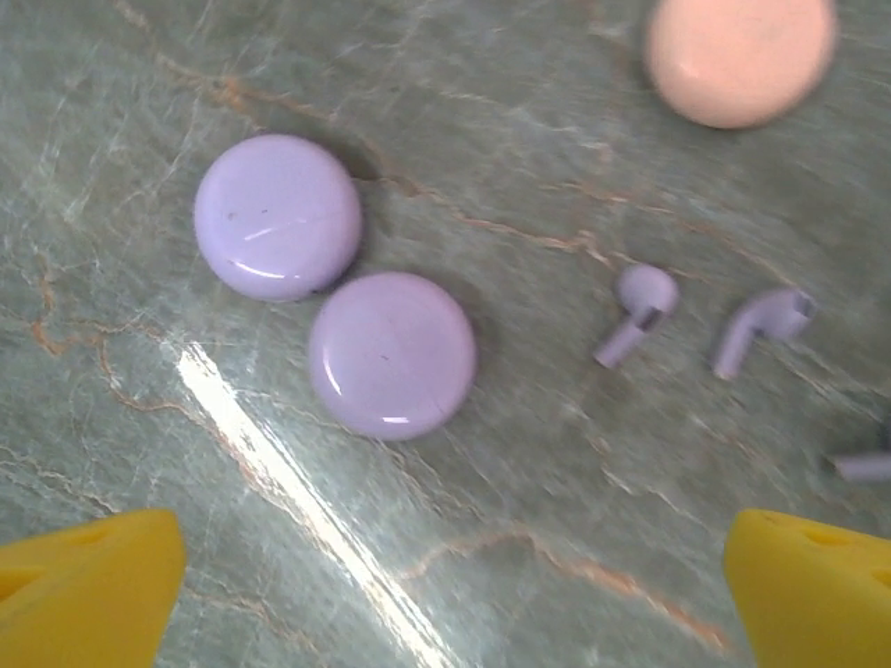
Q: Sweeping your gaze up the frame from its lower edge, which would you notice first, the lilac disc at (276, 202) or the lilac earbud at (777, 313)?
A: the lilac earbud
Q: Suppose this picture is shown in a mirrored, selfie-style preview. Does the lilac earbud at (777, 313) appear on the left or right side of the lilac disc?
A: left
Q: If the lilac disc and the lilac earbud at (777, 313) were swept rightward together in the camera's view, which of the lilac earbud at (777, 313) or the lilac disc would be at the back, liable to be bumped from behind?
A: the lilac disc
